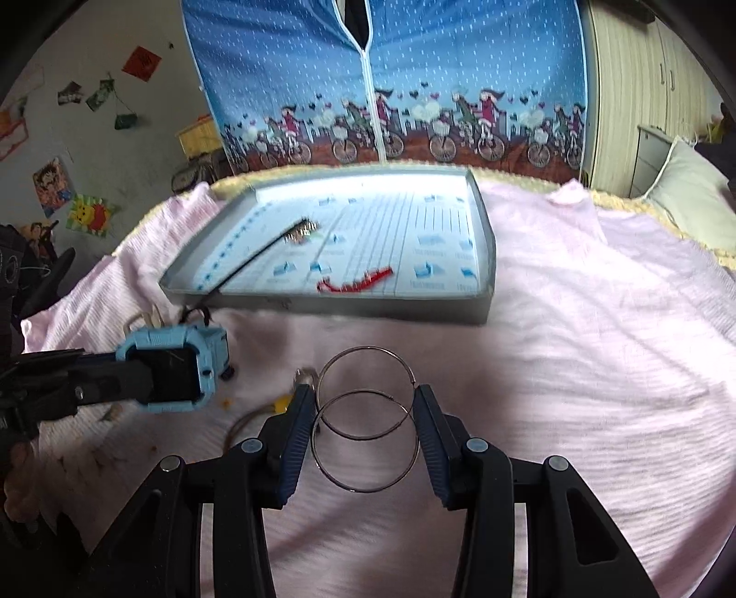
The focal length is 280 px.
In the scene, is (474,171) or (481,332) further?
(474,171)

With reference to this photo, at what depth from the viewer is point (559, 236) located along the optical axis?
0.222 m

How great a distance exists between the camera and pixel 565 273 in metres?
0.208

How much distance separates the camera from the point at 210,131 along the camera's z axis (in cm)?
112.2

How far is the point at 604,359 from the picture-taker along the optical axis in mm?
151

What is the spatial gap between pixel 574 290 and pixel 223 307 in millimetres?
323

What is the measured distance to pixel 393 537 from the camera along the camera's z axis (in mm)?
106

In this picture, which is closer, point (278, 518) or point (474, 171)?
point (278, 518)

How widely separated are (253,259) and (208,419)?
0.624ft

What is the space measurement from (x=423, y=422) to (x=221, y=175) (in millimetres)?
1504

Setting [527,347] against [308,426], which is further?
[527,347]

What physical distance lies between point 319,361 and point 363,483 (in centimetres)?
9.3

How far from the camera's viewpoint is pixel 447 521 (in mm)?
107

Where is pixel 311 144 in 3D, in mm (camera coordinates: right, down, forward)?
(-205, -690, 943)

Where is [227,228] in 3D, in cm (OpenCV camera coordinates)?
(-20.3, -13.8, 37.4)

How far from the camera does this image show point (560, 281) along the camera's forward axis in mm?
204

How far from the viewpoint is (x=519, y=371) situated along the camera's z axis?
0.543 feet
